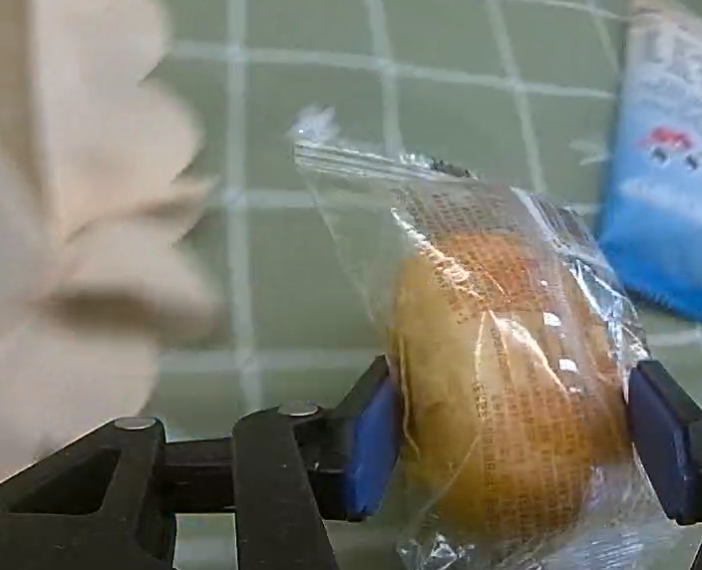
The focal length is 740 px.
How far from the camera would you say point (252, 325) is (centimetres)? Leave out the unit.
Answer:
19.8
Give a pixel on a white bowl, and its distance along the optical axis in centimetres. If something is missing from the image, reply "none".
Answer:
none
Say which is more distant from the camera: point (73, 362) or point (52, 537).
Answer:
point (73, 362)
